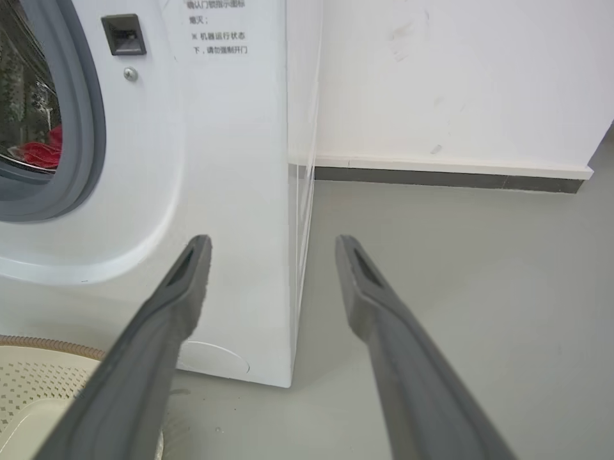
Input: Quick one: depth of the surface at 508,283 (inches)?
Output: That's 25.8 in.
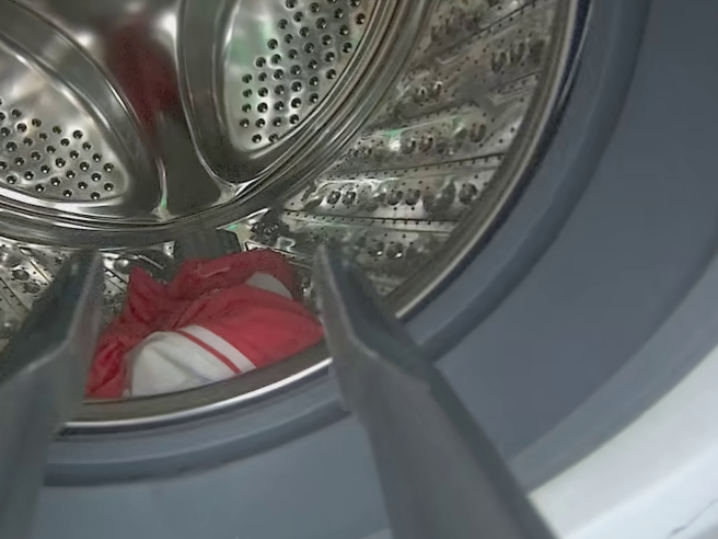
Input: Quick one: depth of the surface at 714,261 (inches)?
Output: That's 6.8 in.
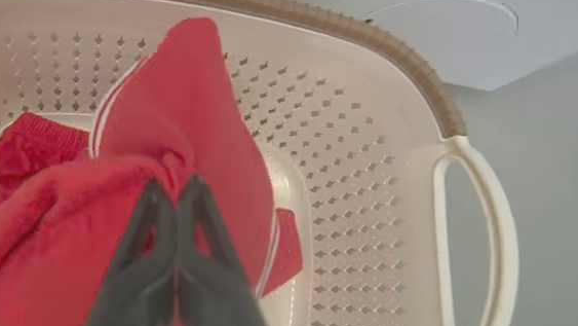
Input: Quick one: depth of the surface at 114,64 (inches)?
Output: That's 12.2 in.
